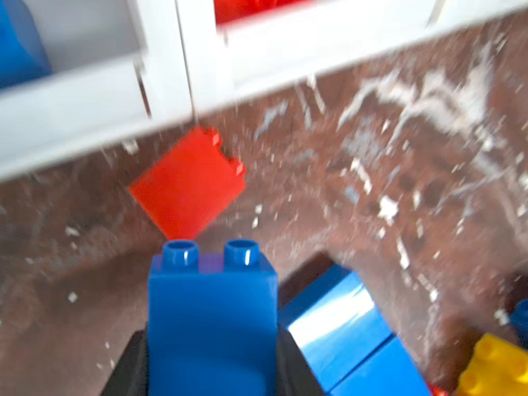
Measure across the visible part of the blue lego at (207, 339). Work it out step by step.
Real size ≈ 3.1 cm
Opposite edges: (147, 339), (276, 339)
Size in the image = 276 - 147 = 129 px
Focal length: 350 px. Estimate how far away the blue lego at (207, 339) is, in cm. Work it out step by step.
Distance from the camera = focal length × real size / size in the image = 350 × 3.1 / 129 = 8.4 cm
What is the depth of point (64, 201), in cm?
15.2
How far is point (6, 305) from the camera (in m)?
0.147
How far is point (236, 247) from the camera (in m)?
0.089
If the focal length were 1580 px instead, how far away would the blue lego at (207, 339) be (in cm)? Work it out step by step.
Distance from the camera = focal length × real size / size in the image = 1580 × 3.1 / 129 = 38.0 cm
